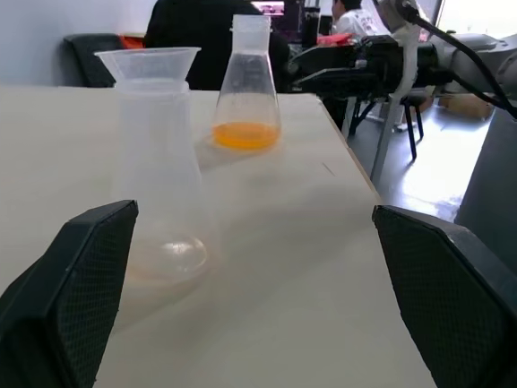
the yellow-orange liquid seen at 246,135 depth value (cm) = 46
